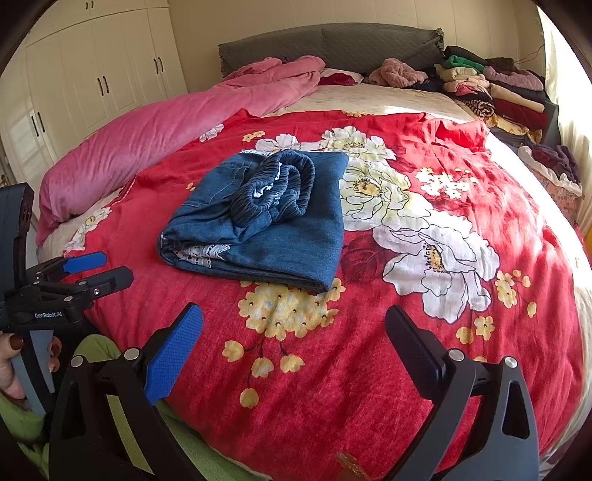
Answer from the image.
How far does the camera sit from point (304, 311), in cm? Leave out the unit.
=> 18.3
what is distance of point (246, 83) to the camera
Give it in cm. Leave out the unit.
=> 102.1
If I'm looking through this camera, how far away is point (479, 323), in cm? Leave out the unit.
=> 13.7
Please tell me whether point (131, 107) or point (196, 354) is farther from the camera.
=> point (131, 107)
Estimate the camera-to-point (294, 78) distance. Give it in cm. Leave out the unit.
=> 103.5
